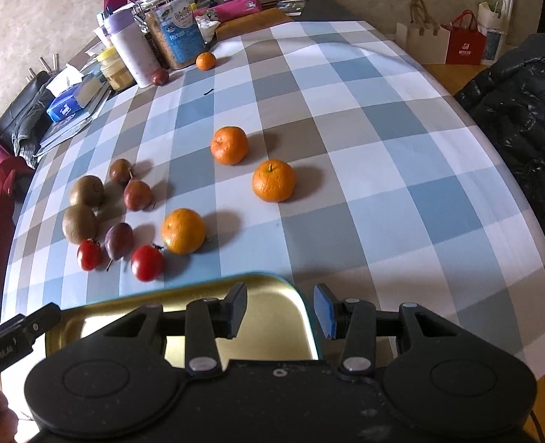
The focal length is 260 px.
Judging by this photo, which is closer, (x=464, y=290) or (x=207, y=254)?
(x=464, y=290)

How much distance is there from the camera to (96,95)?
20.40 inches

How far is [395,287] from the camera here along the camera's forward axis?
0.641ft

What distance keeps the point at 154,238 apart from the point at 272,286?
15.0 centimetres

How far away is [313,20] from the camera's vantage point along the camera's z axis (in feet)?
1.541

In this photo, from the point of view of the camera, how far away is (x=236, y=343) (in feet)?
0.659

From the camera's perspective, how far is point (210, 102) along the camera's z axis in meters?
0.370

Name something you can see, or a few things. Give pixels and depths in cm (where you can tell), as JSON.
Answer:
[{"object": "dark jacket", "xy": [514, 127]}, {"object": "mandarins", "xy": [183, 231], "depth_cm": 22.7}]

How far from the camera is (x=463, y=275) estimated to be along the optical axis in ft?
0.598

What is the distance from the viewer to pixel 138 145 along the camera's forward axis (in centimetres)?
36.5

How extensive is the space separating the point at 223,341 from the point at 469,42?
2.316 meters

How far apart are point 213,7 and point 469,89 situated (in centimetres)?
78.8

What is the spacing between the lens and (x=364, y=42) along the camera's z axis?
0.383m

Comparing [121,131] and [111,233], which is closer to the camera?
[111,233]

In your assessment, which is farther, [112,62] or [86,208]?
[112,62]

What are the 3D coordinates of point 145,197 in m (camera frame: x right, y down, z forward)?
(-0.148, -0.028, 0.281)

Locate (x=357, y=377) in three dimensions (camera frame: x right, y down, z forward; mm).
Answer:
(19, 36, 50)

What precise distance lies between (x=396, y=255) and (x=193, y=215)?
18.4 cm
